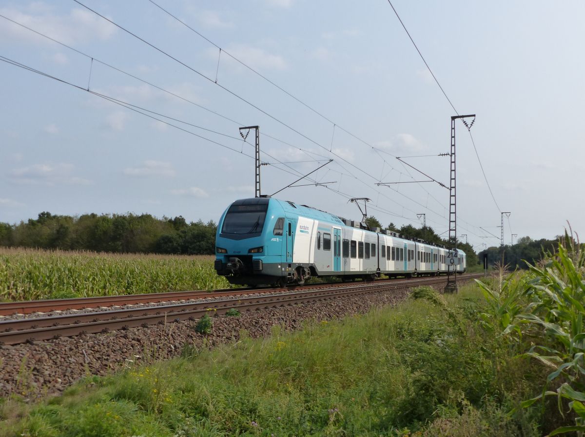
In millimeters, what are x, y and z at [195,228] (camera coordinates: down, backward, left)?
(1280, -64625, 12456)

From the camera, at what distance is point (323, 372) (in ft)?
22.9

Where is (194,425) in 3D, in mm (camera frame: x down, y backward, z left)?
(2015, -4914, 952)

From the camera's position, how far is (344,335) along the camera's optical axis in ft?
30.1

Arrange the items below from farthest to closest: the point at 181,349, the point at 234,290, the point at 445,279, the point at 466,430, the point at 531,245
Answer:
the point at 531,245
the point at 445,279
the point at 234,290
the point at 181,349
the point at 466,430

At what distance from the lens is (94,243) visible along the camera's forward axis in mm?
71000

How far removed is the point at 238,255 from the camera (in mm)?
17594

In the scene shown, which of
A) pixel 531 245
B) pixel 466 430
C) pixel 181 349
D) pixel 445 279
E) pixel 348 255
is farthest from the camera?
pixel 531 245

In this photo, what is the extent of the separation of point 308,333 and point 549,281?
5.41 metres

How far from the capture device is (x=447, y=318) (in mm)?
7363

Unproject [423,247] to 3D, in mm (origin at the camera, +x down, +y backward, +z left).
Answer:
(2413, -41969, -10928)

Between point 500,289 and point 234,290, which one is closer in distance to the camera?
point 500,289

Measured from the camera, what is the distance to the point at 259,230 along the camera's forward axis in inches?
687

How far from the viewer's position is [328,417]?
547 centimetres

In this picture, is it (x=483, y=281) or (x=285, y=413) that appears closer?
(x=285, y=413)

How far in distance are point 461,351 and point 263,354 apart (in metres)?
2.93

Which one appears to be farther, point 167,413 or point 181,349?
point 181,349

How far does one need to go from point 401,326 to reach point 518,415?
589 cm

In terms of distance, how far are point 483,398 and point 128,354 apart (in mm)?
4724

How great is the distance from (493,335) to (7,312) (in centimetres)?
992

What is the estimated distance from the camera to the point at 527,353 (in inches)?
157

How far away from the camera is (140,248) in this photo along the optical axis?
69.1 m

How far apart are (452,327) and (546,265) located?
1.77m
